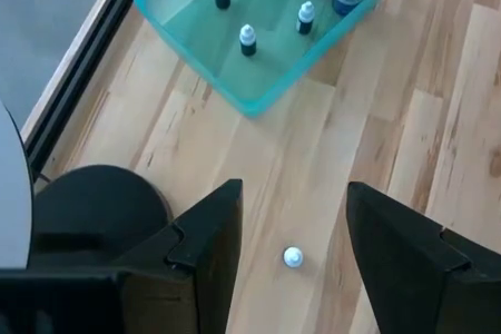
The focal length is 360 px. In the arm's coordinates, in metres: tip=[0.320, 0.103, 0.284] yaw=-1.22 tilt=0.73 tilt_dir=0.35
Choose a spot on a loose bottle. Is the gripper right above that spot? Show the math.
Loose bottle: pixel (293, 257)
Spot straight below the gripper: (281, 257)
Gap right in the picture ≈ 0.010 m
Gap up in the picture ≈ -0.002 m
Picture right, in the arm's axes = (cos(yaw), sin(yaw)) = (cos(-1.22), sin(-1.22)) = (0.344, -0.939)
Picture up, in the arm's axes = (-sin(yaw), cos(yaw)) = (0.939, 0.344)
Move = gap right × picture right + gap up × picture up = 0.010 × (0.344, -0.939) + (-0.002) × (0.939, 0.344) = (0.002, -0.010) m
New position = tip + move = (0.320, 0.103) + (0.002, -0.010) = (0.322, 0.093) m
Distance to move = √(0.002² + (-0.010)²) = 0.010 m
Lined up (within 0.02 m)? 0.010 < 0.02, so yes
